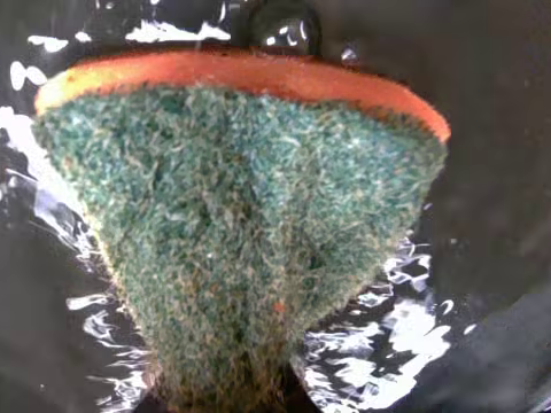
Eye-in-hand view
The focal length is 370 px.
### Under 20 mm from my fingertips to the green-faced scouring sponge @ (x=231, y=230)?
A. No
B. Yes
A

